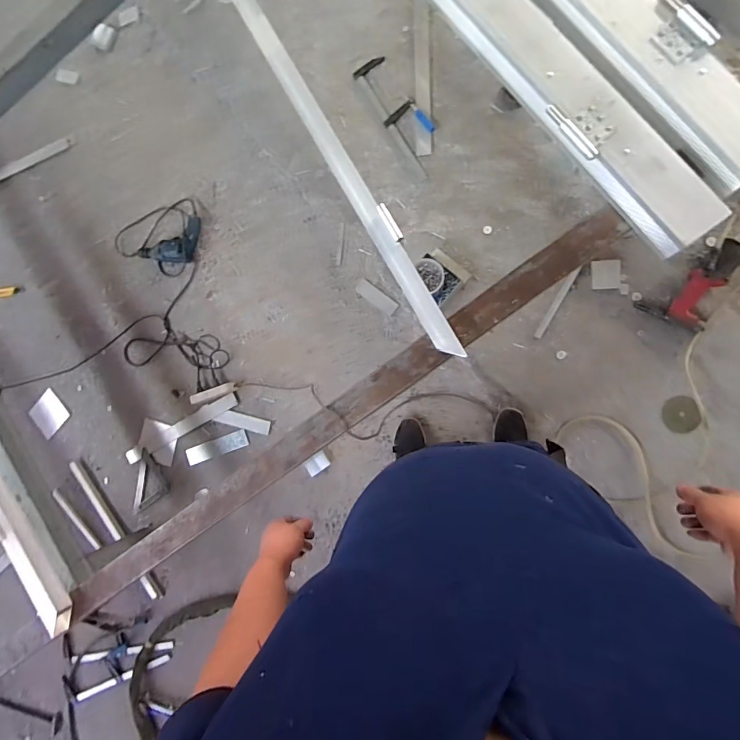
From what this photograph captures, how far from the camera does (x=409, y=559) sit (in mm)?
327

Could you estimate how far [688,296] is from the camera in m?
1.323

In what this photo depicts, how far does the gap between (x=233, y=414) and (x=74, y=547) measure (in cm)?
61.7

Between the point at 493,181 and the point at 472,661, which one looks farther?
the point at 493,181

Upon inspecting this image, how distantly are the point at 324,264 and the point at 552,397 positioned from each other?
902 mm

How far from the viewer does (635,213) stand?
890 mm

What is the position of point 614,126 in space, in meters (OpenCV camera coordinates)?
(0.489, -0.487, 0.865)

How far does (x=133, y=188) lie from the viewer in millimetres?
1696

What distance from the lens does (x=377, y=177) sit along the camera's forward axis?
152.4 cm

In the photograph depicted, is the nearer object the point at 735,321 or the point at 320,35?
the point at 735,321

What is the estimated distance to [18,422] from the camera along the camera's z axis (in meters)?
1.655

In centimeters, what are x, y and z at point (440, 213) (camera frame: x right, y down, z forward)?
(24.2, -53.4, 148.0)

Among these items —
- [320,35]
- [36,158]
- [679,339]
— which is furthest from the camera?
[36,158]

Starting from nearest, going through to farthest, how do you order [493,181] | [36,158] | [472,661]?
[472,661], [493,181], [36,158]

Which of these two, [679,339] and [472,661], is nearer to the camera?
[472,661]

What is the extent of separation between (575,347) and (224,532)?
137.5 centimetres

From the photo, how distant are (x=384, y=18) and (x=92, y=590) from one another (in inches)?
81.20

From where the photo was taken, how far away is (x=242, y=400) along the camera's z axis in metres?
1.571

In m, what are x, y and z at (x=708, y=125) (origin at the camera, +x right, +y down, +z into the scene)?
(0.662, -0.479, 0.848)

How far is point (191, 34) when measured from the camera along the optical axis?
67.45 inches

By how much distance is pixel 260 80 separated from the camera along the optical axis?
5.300 ft

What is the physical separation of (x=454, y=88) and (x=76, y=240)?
153.6 cm

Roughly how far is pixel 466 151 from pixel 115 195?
134.9 cm
